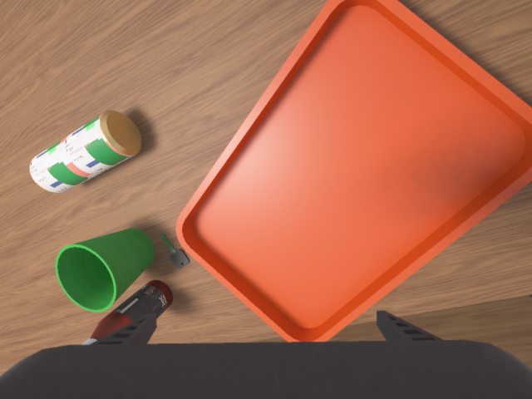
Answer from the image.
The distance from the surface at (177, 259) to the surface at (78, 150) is 0.170m.
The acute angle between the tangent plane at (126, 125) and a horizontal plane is 90 deg.
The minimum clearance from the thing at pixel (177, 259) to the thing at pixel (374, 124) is 0.025m.
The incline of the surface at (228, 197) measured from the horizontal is 0 deg.
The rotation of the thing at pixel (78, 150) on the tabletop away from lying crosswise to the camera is 24 deg.
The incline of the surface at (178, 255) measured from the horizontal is 2 deg.
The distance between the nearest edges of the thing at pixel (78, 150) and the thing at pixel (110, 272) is 0.070m.
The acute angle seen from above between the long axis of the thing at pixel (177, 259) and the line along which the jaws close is 55 deg.
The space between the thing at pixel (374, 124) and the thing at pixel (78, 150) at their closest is 0.082m.
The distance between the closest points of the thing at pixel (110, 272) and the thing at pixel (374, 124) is 0.058m.
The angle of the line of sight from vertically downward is 23 deg.
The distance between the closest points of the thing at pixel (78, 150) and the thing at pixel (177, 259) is 0.101m.
